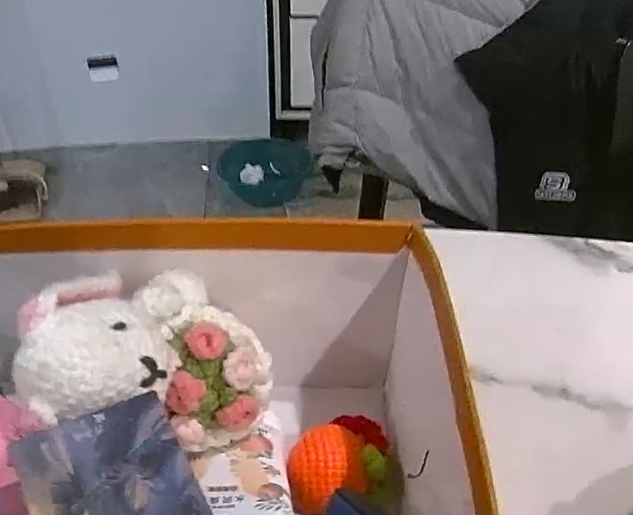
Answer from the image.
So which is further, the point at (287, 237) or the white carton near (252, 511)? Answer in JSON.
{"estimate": "point at (287, 237)"}
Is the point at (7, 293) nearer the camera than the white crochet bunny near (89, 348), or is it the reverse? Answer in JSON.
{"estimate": "white crochet bunny near (89, 348)"}
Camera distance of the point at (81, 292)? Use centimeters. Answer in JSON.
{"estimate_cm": 24.0}
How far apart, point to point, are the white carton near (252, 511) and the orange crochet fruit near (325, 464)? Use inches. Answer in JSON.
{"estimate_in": 1.8}
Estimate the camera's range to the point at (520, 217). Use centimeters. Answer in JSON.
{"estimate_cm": 74.8}
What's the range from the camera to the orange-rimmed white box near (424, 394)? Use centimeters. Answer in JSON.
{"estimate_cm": 26.2}
